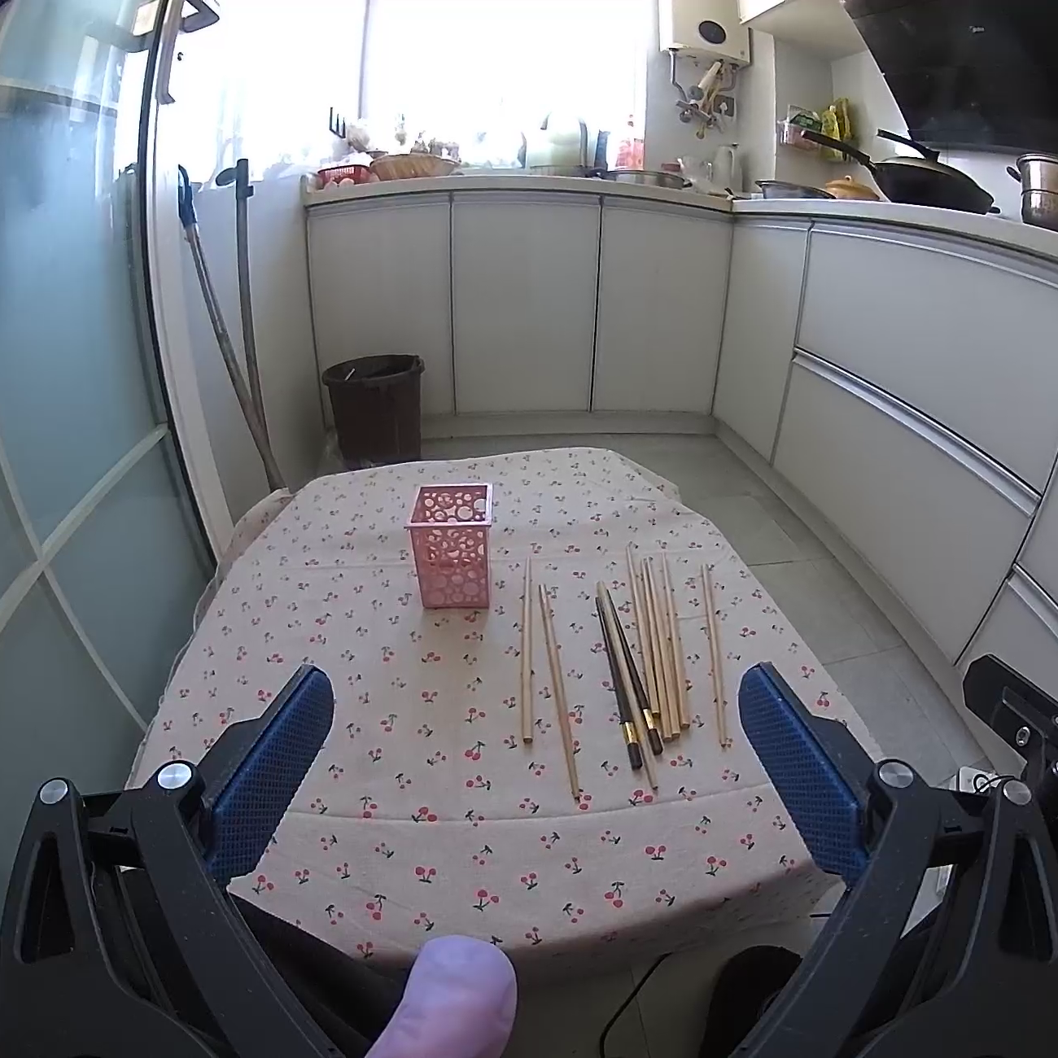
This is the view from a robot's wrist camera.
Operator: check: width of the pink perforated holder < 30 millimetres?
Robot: no
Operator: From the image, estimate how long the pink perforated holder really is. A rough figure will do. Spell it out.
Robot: one hundred twenty-five millimetres
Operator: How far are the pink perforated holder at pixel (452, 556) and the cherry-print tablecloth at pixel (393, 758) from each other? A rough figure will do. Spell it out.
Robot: one hundred ninety-one millimetres
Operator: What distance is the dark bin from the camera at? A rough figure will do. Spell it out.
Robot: one thousand one hundred nine millimetres
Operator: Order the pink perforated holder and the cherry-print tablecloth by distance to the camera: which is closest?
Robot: the cherry-print tablecloth
